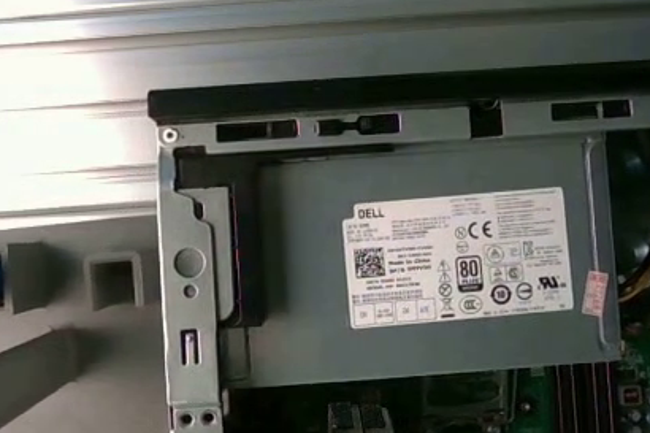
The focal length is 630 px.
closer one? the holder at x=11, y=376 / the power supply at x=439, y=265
the power supply
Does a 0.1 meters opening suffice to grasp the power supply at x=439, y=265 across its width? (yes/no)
yes
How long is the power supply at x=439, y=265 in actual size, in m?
0.121 meters
